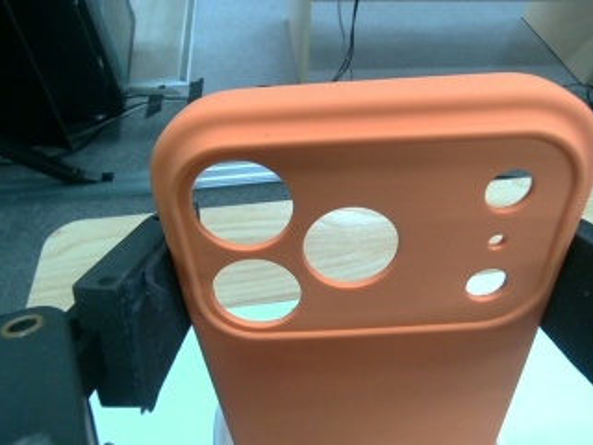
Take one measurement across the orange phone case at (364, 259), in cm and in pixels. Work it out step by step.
Real span ~ 7.6 cm
Endpoints: (175, 259), (560, 259)
Span in pixels = 560 - 175 = 385 px
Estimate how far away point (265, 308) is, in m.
0.266
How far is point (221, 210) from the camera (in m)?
0.340
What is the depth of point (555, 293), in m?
0.085
